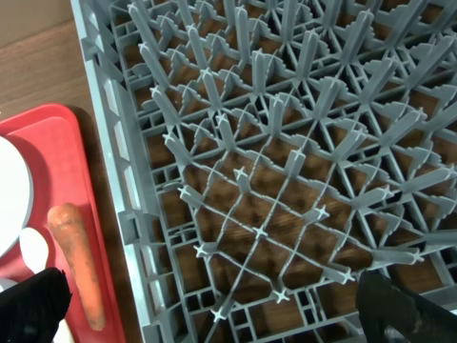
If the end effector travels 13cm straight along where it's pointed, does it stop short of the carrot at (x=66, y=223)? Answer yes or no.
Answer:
yes
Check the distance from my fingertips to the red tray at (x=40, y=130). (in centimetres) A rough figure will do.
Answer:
41cm
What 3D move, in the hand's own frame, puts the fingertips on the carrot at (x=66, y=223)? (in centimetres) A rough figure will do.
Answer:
16cm to the left, 12cm down and 22cm forward
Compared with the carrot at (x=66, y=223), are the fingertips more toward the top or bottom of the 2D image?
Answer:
bottom
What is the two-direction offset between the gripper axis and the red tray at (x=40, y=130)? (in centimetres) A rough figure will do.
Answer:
23cm to the left and 5cm down
